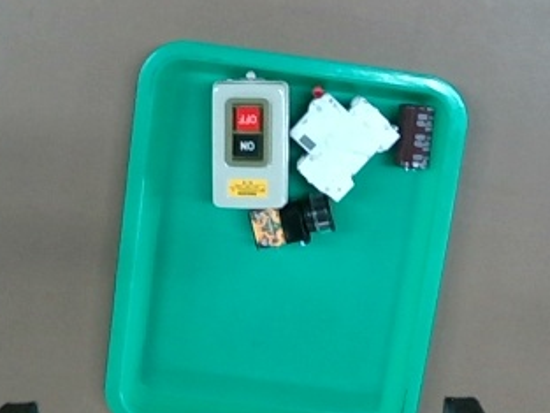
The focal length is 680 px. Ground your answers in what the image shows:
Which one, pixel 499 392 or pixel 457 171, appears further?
pixel 499 392

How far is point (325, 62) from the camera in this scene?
0.535m

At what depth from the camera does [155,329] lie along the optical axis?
1.989ft

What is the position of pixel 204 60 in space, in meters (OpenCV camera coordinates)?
(-0.056, -0.116, 0.535)

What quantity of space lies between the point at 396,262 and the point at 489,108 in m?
0.152

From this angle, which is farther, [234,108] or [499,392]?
[499,392]

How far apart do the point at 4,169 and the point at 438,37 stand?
38.0 centimetres

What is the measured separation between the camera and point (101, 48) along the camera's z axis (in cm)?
55.5

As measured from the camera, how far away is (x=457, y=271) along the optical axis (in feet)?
1.937

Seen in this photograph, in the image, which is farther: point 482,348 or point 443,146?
point 482,348

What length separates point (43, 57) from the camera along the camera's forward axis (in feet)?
1.829

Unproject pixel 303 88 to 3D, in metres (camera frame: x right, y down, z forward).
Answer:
(0.023, -0.096, 0.548)

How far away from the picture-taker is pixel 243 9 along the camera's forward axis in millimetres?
546

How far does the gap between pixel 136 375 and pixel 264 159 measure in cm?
23.1

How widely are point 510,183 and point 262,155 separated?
0.216 metres

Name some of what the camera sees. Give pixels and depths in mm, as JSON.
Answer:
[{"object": "grey switch box", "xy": [250, 146], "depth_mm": 519}]

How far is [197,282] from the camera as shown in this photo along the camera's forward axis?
59.6cm

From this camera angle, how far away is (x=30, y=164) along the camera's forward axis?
0.577 m
